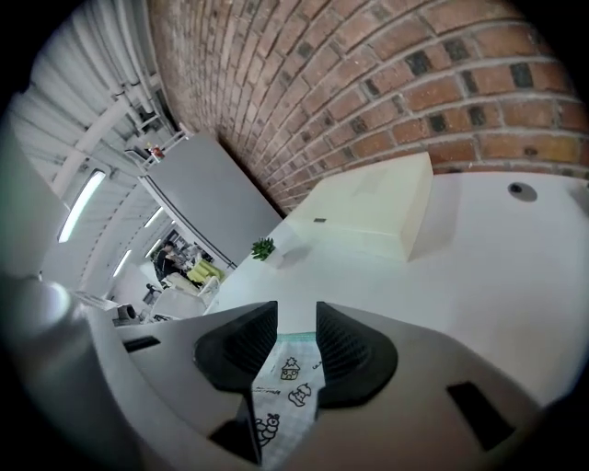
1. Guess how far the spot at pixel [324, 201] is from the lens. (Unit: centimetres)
About 33.0 centimeters.
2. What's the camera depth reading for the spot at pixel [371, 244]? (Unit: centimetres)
Roughly 19.2 centimeters.
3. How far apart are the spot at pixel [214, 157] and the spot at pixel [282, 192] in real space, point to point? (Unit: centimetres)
Best guess: 50.2 centimeters.
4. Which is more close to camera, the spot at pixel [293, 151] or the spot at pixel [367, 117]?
The spot at pixel [367, 117].
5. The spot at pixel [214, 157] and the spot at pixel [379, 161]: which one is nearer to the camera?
That's the spot at pixel [379, 161].
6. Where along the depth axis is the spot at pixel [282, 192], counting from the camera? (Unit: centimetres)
Maybe 86.7 centimeters.
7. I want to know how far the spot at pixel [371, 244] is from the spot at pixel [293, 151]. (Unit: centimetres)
Straight line: 49.1 centimeters.
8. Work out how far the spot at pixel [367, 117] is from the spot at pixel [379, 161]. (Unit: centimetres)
Estimated: 11.8 centimeters.
